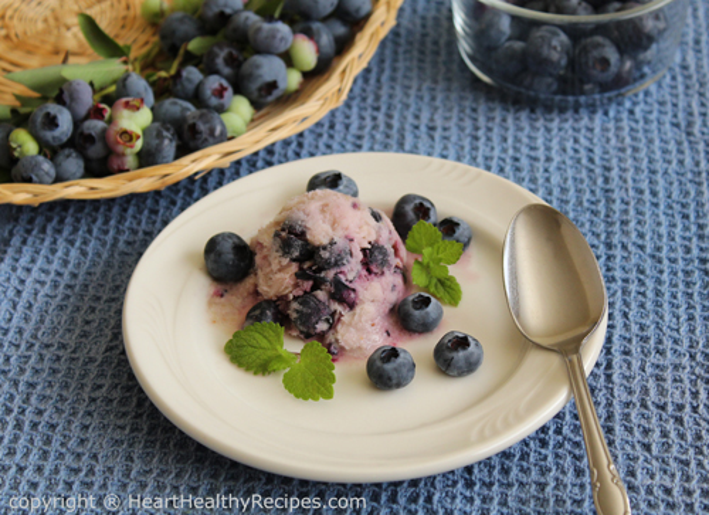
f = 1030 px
- real distance the blueberry at (333, 183) to the green leaf at (260, 348): 3.0 inches
- the point at (41, 379) z distance from camera: 14.4 inches
- sensor-to-green leaf at (260, 348) distance: 13.6 inches
- the white plate at (358, 405) ↔ the mint sprig at (277, 358) distance: 1.2 inches
